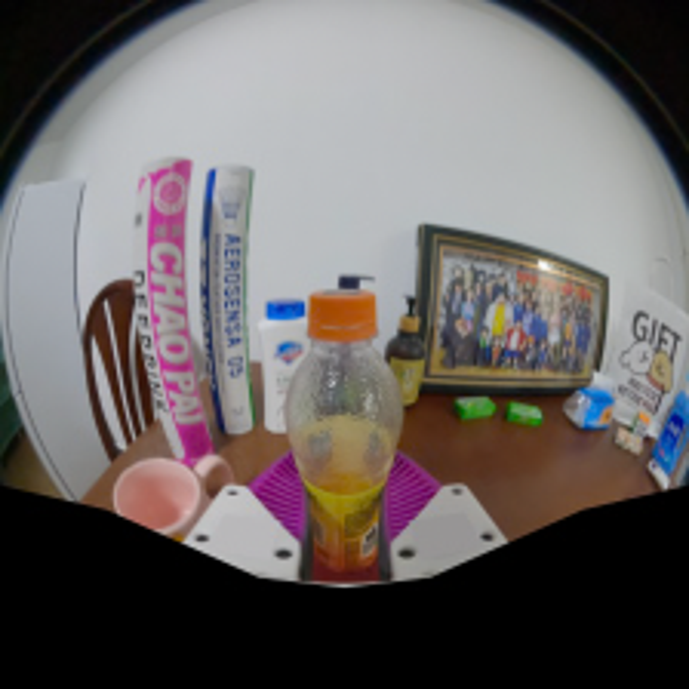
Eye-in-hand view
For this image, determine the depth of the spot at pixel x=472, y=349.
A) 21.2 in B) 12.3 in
A
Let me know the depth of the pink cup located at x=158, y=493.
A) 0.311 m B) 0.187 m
B
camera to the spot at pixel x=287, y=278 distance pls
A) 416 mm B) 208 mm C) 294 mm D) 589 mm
D
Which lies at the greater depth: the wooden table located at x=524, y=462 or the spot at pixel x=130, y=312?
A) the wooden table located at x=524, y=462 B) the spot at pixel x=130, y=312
B
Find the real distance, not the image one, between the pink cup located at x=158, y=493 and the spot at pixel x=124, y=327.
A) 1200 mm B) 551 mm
B
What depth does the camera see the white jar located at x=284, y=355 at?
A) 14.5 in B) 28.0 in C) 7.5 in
A
